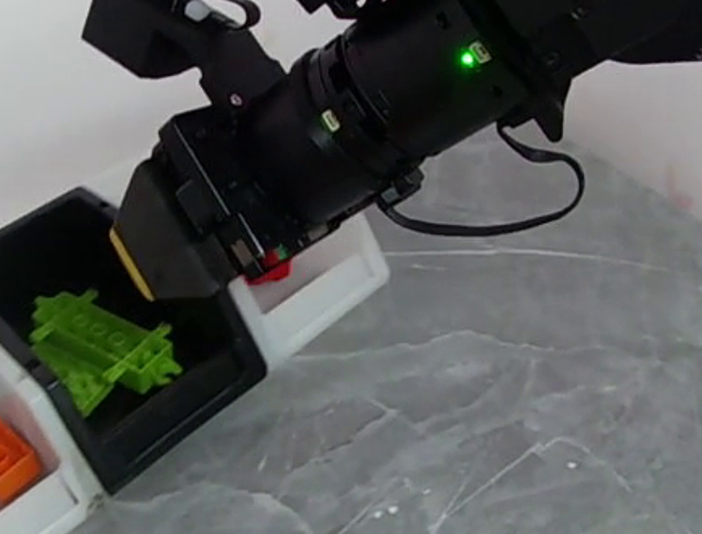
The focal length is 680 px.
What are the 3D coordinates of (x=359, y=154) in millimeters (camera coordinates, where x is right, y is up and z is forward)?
(3, 38, 230)

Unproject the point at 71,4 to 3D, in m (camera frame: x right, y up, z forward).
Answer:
(-0.220, 0.224, 0.491)

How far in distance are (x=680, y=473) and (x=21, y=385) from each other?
401 mm

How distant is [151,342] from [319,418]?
0.372ft

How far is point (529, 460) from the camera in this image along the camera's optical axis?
391 mm

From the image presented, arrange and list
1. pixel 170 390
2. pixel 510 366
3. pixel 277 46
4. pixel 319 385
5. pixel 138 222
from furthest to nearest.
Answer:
1. pixel 277 46
2. pixel 510 366
3. pixel 319 385
4. pixel 170 390
5. pixel 138 222

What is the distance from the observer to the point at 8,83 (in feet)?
1.583

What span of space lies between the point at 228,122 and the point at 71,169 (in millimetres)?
372

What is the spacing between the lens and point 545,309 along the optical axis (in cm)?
50.0

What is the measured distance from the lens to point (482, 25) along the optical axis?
19.3 centimetres

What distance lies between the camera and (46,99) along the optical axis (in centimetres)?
51.4

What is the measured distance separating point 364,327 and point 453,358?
65 mm

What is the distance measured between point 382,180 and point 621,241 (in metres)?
0.420

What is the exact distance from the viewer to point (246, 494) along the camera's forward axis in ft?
1.167

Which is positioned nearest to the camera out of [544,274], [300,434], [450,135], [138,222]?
[450,135]

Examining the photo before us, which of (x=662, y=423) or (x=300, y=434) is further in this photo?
(x=662, y=423)

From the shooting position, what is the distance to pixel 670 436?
16.36 inches

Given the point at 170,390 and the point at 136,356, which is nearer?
the point at 170,390

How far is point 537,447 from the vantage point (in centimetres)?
39.9

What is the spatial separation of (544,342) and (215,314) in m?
0.237

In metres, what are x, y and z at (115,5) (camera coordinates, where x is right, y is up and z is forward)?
(-0.095, 0.113, 0.257)

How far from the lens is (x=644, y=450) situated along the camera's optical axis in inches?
15.87
